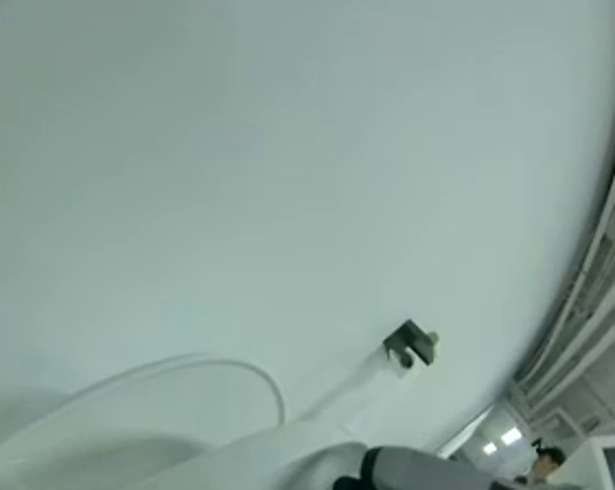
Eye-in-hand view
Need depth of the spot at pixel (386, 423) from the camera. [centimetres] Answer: I'd say 140.4 centimetres.
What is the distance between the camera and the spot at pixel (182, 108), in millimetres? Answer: Roughly 347 millimetres.
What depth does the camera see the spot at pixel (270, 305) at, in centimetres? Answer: It's 56.9 centimetres away.
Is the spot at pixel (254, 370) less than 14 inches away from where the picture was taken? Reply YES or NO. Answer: YES
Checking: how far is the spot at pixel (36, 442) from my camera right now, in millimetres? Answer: The camera is 96 millimetres from the spot at pixel (36, 442).
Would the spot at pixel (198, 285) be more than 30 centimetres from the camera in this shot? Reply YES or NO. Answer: YES
